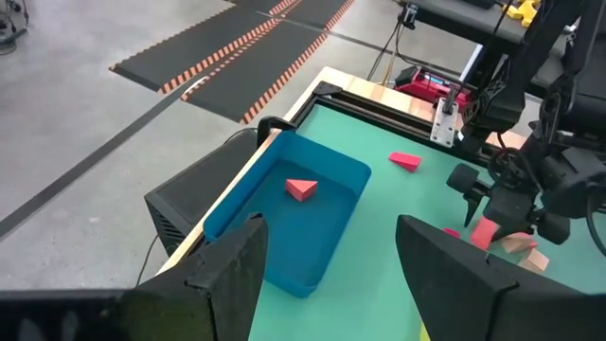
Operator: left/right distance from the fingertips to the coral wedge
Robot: left by 1.7 cm
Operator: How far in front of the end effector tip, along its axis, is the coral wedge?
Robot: 40.0 cm
